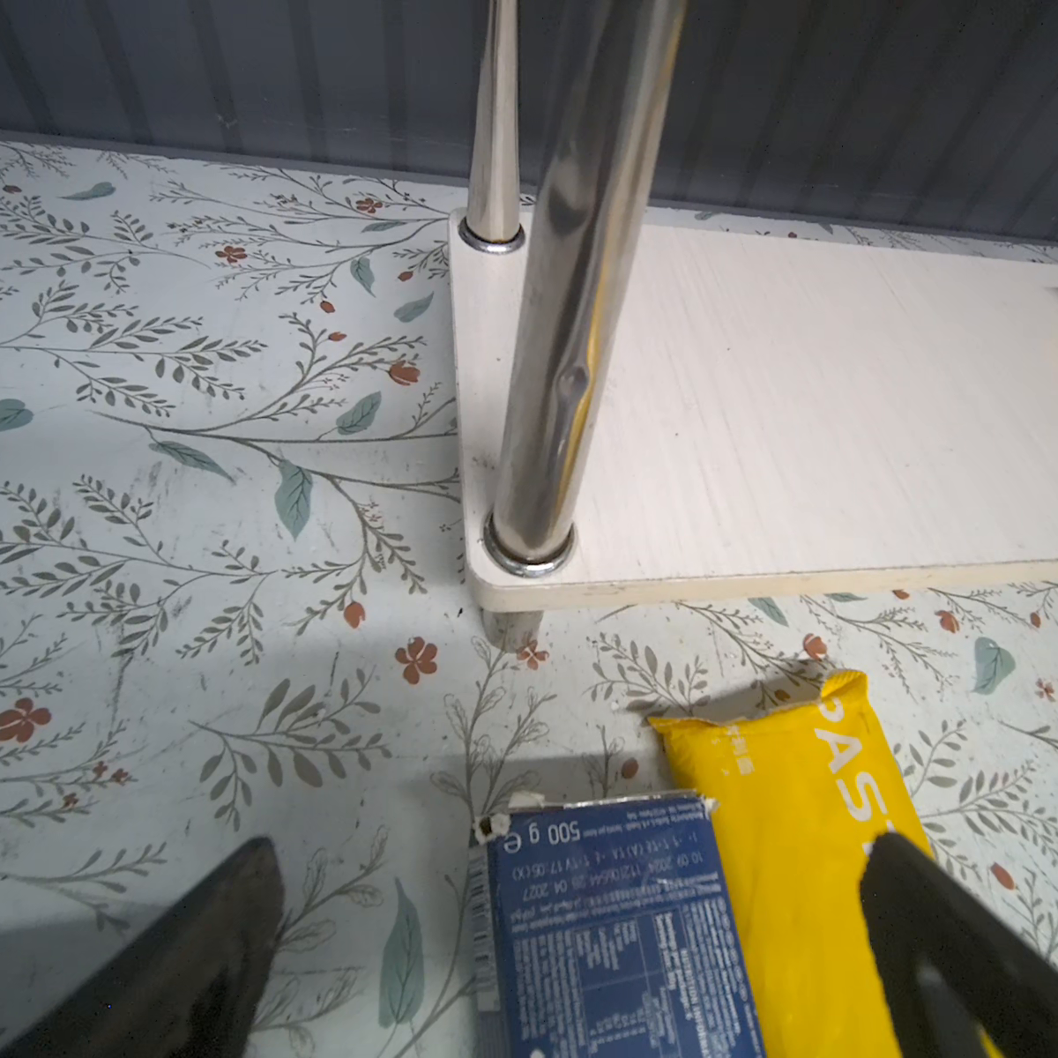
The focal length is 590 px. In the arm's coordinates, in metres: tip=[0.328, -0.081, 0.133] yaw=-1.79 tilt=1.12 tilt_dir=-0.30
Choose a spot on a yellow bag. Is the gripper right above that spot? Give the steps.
Yellow bag: pixel (797, 773)
Where the gripper would land: (519, 923)
Offset right in the image ≈ 0.095 m
Offset up in the image ≈ 0.043 m
Image right, in the arm's axes = (cos(yaw), sin(yaw)) = (cos(-1.79), sin(-1.79)) = (-0.217, -0.976)
Image up, in the arm's axes = (-sin(yaw), cos(yaw)) = (0.976, -0.217)
Move = offset right × image right + offset up × image up = 0.095 × (-0.217, -0.976) + 0.043 × (0.976, -0.217) = (0.021, -0.102) m
Goal = tip + move = (0.328, -0.081) + (0.021, -0.102) = (0.349, -0.183) m
Length of the move = √(0.021² + (-0.102)²) = 0.104 m
Lined up (within 0.02 m)? 0.104 ≥ 0.02, so no
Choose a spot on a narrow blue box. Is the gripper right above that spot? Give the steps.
Narrow blue box: pixel (603, 923)
Where the gripper would land: (519, 923)
Offset right in the image ≈ 0.025 m
Offset up in the image ≈ 0.000 m
Image right, in the arm's axes = (cos(yaw), sin(yaw)) = (cos(-1.79), sin(-1.79)) = (-0.217, -0.976)
Image up, in the arm's axes = (-sin(yaw), cos(yaw)) = (0.976, -0.217)
Move = offset right × image right + offset up × image up = 0.025 × (-0.217, -0.976) + 0.000 × (0.976, -0.217) = (-0.005, -0.024) m
Goal = tip + move = (0.328, -0.081) + (-0.005, -0.024) = (0.323, -0.105) m
Length of the move = √((-0.005)² + (-0.024)²) = 0.025 m
Lined up (within 0.02 m)? 0.025 ≥ 0.02, so no
